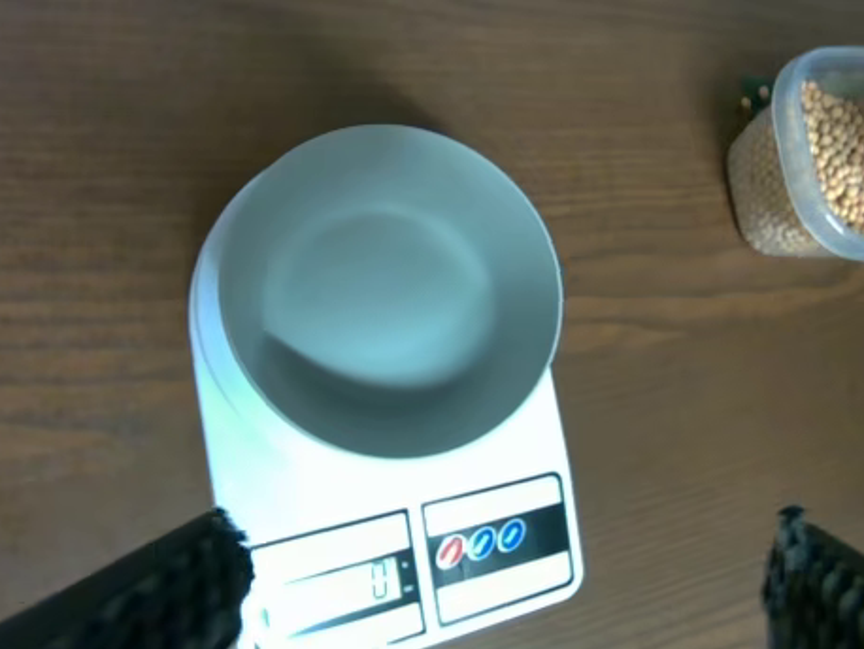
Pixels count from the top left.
Q: What's the left-right separation from the fingertips to the scale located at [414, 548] in cm? Use a full sentence.
A: The side offset from the fingertips to the scale works out to 4.2 centimeters left.
Q: In the direction the fingers point, how far is the scale ahead of the jaws in cm? Use a full sentence.
A: The remaining forward travel before the fingers are even with the scale is 12.7 centimeters.
